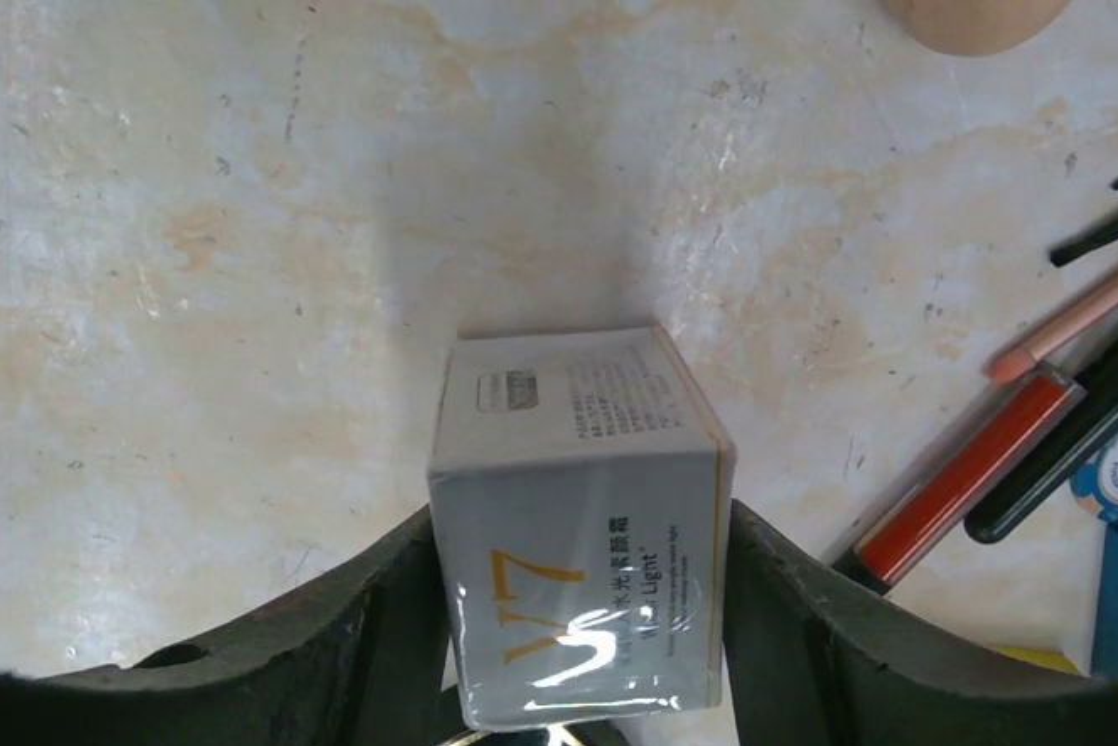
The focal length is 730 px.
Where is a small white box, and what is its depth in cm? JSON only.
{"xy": [582, 454], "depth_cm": 10.9}
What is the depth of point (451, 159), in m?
0.143
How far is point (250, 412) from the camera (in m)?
0.161
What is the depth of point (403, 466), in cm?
17.1
